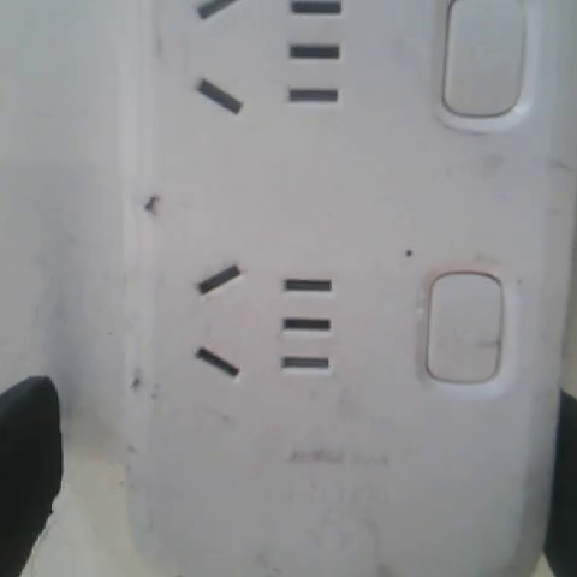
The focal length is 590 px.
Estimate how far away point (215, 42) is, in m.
0.086
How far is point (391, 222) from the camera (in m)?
0.087
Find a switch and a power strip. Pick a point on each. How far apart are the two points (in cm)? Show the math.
Switch: at (465, 299), depth ≈ 8.8 cm
Power strip: at (350, 168), depth ≈ 8.7 cm
Difference in the image plane ≈ 2.6 cm
Depth difference = 8.8 − 8.7 = 0.1 cm
Distance = √(difference in the image plane² + depth difference²) = √(2.6² + 0.1²) = 2.6 cm
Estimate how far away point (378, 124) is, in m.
0.086
